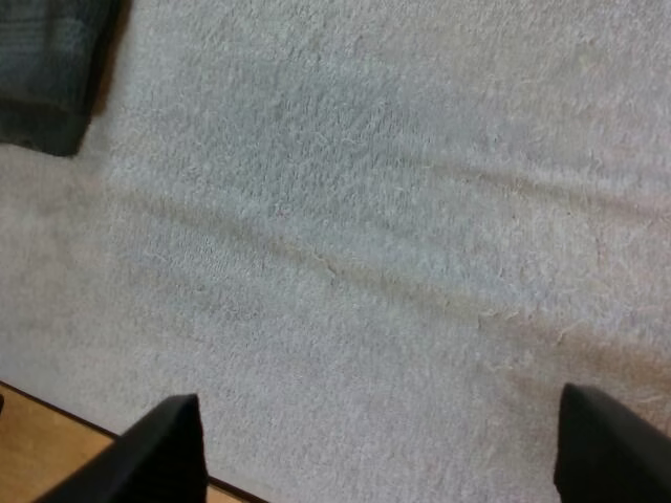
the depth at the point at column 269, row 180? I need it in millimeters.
367mm

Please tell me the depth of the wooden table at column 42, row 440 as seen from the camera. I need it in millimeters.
425mm

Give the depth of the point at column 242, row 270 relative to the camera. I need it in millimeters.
379mm

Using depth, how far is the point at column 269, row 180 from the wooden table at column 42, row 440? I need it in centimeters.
23.4cm

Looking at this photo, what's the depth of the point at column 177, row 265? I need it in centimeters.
40.2cm

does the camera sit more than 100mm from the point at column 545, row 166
yes

